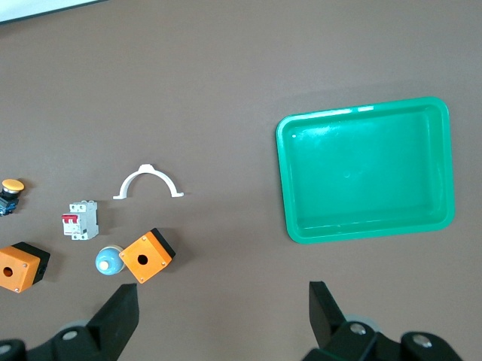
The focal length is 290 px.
Q: Does the green tray at 365,169 fit in 68 cm of space side to side?
Options: No | Yes
A: Yes
Q: Find the true width of the breaker at 79,222.
Options: 4 cm | 16 cm | 10 cm | 7 cm
A: 7 cm
Q: Could you tell me how far apart the green tray at 365,169 and the breaker at 79,222 really are?
Options: 114 cm | 60 cm | 219 cm | 419 cm
A: 60 cm
